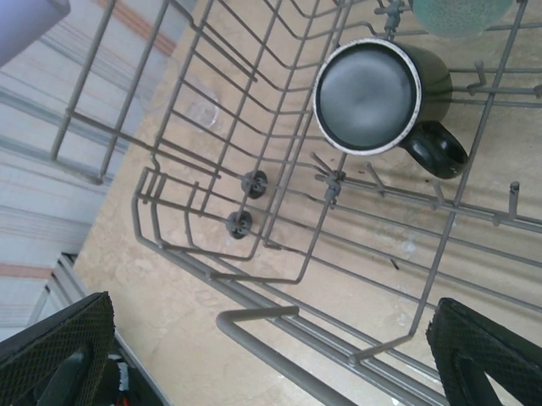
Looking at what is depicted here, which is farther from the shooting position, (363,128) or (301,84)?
(301,84)

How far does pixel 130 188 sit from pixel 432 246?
49.8 centimetres

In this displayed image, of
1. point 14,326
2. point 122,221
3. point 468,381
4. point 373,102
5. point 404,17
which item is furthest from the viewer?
point 14,326

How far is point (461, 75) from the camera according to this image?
1.042ft

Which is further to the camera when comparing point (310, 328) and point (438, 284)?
point (438, 284)

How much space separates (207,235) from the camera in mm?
455

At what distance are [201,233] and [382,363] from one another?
1.092ft

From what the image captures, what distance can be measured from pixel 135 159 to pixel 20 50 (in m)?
0.353

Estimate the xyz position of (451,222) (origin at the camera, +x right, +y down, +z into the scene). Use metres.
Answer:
(0.143, 0.016, 0.258)

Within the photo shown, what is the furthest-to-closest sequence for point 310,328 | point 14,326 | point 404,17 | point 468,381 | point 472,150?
point 14,326 > point 404,17 > point 472,150 > point 310,328 > point 468,381

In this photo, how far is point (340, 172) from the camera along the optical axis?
0.324 meters

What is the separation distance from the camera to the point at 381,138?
0.234 meters

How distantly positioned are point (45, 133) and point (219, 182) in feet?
1.179

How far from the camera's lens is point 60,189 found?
2.087 feet

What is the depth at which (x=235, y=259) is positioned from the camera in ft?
1.100

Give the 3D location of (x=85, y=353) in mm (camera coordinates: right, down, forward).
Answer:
(-46, 39, 83)

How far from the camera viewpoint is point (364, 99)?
0.233 metres

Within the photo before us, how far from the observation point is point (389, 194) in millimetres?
291

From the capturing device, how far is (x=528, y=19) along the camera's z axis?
296 mm

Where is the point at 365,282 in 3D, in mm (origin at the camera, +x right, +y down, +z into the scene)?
(93, 79, 320)

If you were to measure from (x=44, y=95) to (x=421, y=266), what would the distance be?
2.072ft

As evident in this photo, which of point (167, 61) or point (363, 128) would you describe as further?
point (167, 61)

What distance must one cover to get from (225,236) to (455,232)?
0.265m
